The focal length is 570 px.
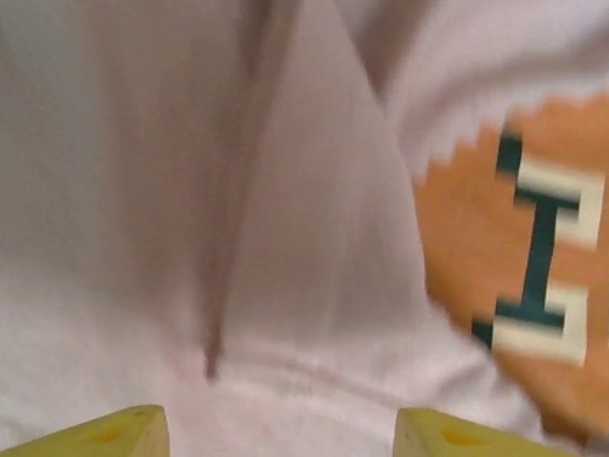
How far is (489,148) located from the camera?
0.549ft

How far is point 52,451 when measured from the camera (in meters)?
0.073

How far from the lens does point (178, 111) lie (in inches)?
5.95

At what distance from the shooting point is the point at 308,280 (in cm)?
15.7

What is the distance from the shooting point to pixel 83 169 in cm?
14.6

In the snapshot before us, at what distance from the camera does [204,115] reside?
6.00 inches

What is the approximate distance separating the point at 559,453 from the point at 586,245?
0.112m

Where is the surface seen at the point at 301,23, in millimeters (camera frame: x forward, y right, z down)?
(158, -1, -57)

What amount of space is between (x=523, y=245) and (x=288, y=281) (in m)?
0.070

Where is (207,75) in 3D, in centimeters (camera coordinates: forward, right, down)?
(15.3, -2.7, -4.2)

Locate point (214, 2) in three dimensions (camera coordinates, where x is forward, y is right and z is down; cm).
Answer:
(15.4, -2.5, -6.2)

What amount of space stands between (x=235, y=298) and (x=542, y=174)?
0.097 m

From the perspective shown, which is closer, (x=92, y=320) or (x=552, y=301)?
(x=92, y=320)

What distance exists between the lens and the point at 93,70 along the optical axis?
0.147m

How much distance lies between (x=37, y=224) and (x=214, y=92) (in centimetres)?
5.8

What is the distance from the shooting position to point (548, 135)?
0.563ft

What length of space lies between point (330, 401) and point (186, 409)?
3.9cm

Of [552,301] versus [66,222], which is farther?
[552,301]

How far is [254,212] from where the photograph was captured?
6.06 inches

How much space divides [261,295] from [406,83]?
0.239 ft
